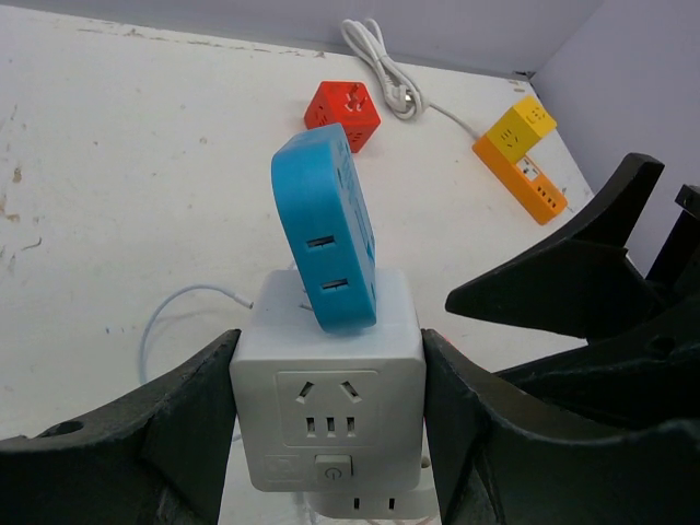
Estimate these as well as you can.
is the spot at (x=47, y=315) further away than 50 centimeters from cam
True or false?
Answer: False
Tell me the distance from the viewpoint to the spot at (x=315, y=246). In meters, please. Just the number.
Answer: 0.110
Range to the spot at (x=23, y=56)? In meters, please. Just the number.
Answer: 0.398
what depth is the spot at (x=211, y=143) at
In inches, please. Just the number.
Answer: 17.5
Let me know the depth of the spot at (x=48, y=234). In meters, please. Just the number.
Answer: 0.340
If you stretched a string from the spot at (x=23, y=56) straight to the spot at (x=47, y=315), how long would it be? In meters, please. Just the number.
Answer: 0.262
